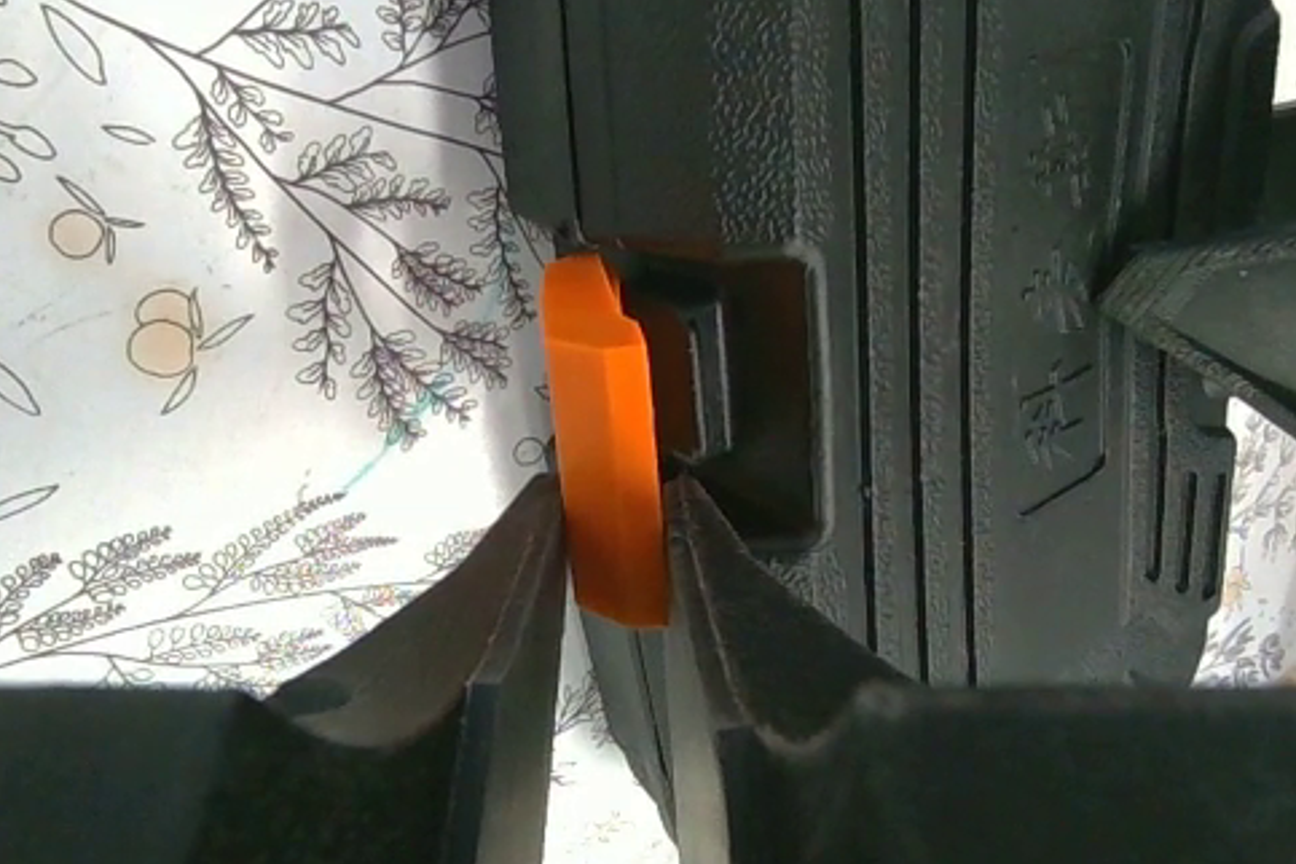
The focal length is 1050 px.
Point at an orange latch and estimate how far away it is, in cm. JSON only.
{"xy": [597, 355], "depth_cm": 12.5}
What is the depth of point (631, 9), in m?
0.14
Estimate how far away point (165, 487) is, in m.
0.16
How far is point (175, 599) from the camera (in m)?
0.17
